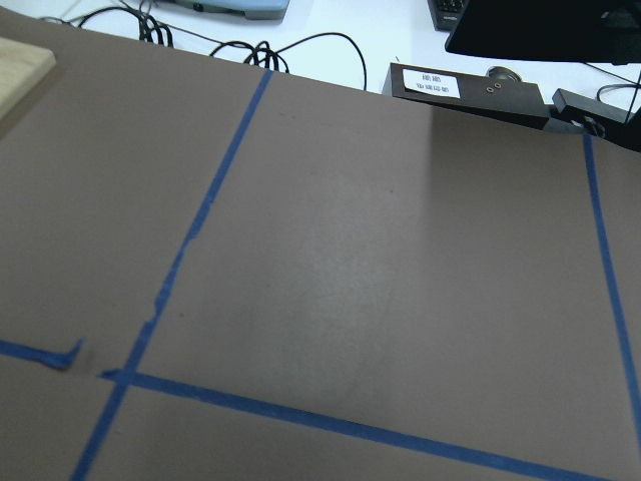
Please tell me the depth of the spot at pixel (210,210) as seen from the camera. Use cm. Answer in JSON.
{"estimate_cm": 43.8}
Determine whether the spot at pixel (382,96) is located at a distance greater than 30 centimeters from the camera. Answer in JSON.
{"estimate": true}
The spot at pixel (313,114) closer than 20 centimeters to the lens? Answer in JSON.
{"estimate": false}
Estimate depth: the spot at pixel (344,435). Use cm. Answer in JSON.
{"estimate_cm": 33.7}
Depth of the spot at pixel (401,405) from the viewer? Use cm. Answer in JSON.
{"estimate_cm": 35.5}
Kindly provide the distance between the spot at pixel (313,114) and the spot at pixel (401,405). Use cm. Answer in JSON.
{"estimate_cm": 33.4}
